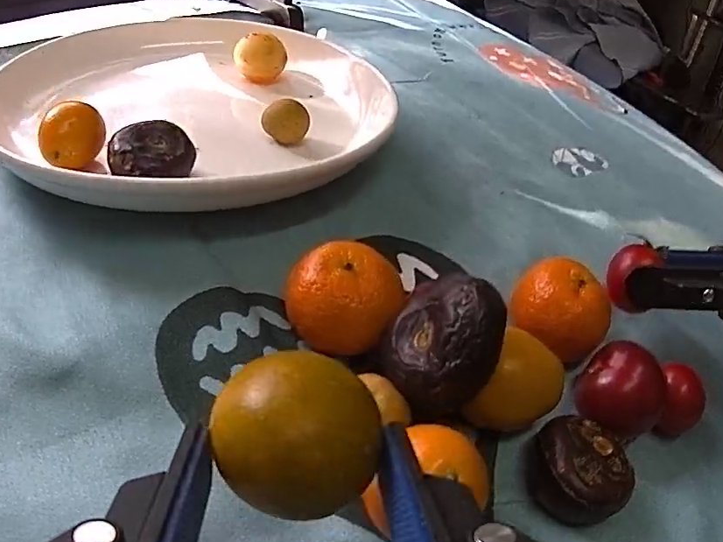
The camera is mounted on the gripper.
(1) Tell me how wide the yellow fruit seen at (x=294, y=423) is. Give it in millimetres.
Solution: Around 36 mm
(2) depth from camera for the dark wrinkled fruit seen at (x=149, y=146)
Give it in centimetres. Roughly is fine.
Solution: Around 24 cm
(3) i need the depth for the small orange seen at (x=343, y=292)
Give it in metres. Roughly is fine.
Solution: Around 0.19 m
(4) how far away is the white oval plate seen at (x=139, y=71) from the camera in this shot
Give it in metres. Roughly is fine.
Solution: Around 0.36 m
